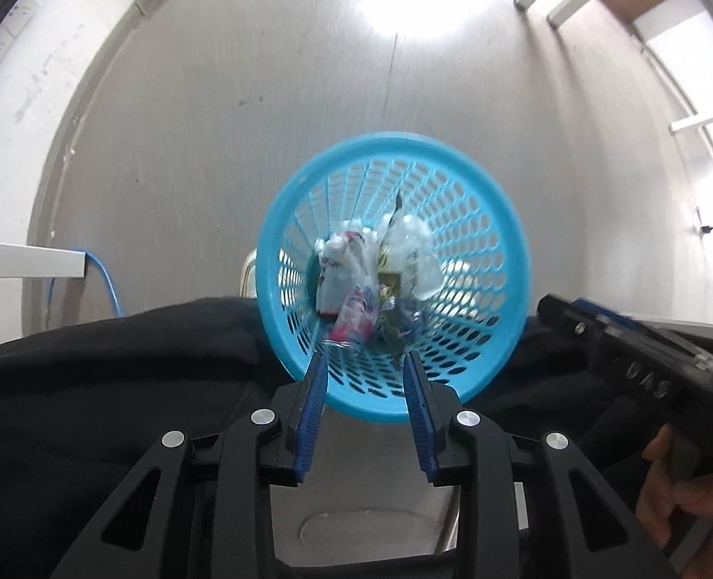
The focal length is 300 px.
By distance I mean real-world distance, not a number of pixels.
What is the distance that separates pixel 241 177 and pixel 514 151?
57.1 centimetres

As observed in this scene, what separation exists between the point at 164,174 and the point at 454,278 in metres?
0.535

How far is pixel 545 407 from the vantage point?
224mm

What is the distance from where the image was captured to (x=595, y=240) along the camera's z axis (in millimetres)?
602

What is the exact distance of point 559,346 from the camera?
250 millimetres

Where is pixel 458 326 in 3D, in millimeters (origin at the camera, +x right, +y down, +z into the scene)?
(132, 47, 372)

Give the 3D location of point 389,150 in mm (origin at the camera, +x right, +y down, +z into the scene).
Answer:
(31, -133, 266)

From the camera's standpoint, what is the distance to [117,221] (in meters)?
0.435

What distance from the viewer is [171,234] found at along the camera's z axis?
0.457 meters

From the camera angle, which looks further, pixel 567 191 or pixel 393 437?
pixel 567 191

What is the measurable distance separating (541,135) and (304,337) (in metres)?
0.721

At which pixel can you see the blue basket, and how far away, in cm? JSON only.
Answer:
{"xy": [483, 239], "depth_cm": 32.8}

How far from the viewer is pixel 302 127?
0.490m

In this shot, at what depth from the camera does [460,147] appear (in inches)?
21.14

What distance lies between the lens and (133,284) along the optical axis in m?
0.444

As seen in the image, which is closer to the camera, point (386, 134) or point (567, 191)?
point (386, 134)

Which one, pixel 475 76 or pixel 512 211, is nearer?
pixel 512 211

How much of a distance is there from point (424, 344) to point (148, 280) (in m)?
0.479
